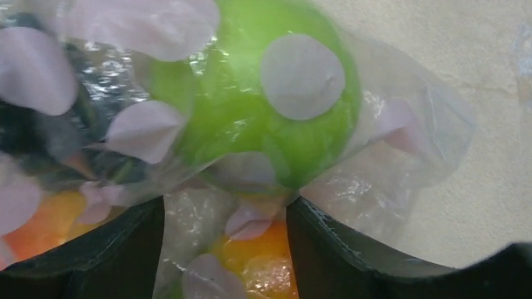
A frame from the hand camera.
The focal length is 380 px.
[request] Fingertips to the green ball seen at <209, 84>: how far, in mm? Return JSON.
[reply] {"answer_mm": 59}
